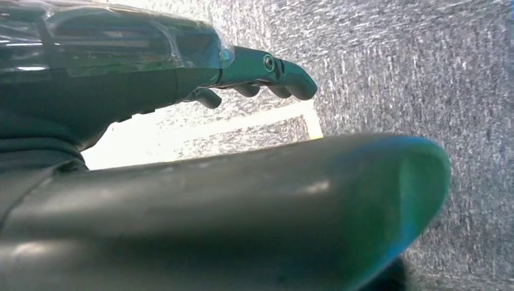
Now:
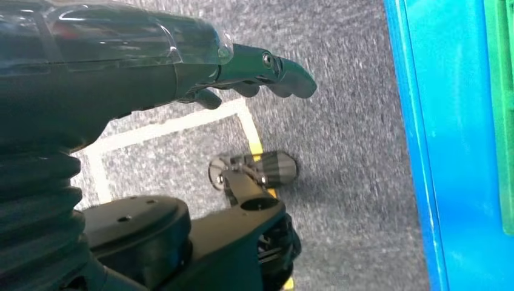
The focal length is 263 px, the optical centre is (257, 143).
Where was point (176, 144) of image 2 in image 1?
[239, 142]
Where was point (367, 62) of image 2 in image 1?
[474, 62]
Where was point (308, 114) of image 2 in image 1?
[385, 122]
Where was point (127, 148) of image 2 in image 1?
[195, 140]
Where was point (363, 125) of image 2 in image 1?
[459, 141]
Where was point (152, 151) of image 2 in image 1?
[216, 146]
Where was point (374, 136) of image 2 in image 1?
[473, 156]
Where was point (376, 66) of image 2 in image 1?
[487, 67]
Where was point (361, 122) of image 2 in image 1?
[456, 137]
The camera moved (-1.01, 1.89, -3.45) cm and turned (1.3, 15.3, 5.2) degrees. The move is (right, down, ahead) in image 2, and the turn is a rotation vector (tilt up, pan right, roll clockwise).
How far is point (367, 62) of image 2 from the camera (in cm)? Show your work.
In image 1: (474, 62)
Lens distortion: small
Corrected for the turn = (474, 62) rotated by (-1.3, -15.3, -5.2) degrees = (368, 67)
Shift in y = 67 - 62 = 5 px, too small to triangulate
Estimated depth ~ 51.2 cm
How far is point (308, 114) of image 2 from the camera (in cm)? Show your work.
In image 1: (385, 122)
Lens distortion: small
Corrected for the turn = (385, 122) rotated by (-1.3, -15.3, -5.2) degrees = (305, 122)
Shift in y = 122 - 114 = 8 px, too small to triangulate
Estimated depth ~ 54.2 cm
